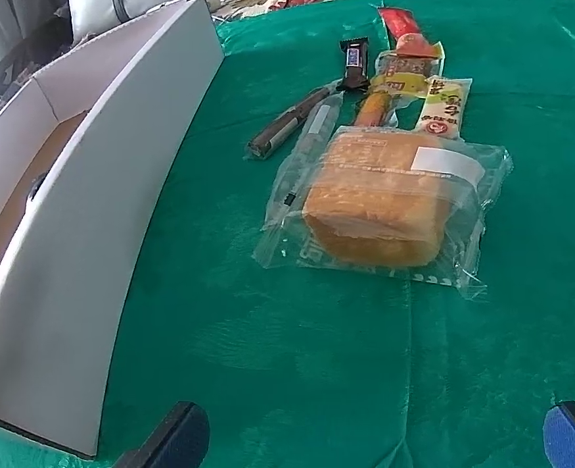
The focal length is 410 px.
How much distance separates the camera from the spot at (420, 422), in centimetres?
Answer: 16.5 centimetres.
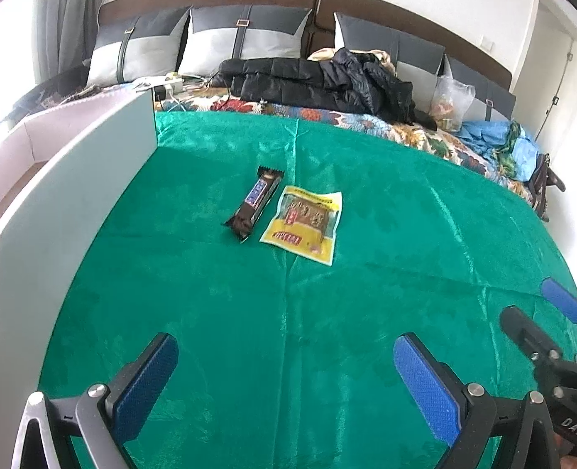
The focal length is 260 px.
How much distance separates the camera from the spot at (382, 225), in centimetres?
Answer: 28.3 centimetres.
